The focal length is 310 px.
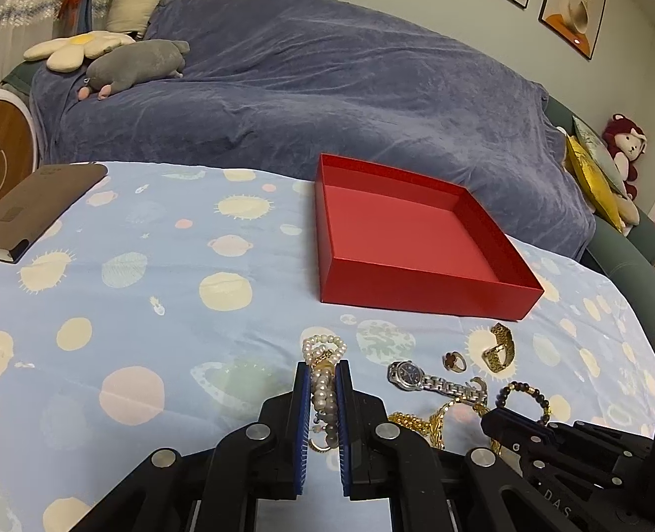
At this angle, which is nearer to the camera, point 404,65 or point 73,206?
point 73,206

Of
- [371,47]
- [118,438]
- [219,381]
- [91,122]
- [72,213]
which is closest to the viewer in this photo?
[118,438]

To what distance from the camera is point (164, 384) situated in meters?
0.17

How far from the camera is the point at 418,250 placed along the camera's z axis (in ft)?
1.20

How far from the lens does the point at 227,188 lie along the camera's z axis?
38.0cm

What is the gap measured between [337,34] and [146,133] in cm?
82.5

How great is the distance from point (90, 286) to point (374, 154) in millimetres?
772

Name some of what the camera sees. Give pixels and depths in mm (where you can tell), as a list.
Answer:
- blue-covered sofa (324,87): 1026 mm
- pearl bracelet (323,395)
- open red box (404,241): 373 mm
- brown notebook (34,211)

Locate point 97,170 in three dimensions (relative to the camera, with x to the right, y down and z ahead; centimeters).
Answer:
(-33.4, -14.9, 34.3)

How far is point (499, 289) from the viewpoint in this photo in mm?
266

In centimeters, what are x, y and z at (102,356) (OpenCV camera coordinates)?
(-16.2, 6.0, 17.0)

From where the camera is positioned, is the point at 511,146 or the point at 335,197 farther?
the point at 511,146

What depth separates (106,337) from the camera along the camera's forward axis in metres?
0.18

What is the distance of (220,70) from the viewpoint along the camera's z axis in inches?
39.79

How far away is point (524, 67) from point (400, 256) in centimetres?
179.4

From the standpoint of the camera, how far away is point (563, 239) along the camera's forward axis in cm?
95.1

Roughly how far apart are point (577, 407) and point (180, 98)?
1097mm

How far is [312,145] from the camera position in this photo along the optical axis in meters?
0.80
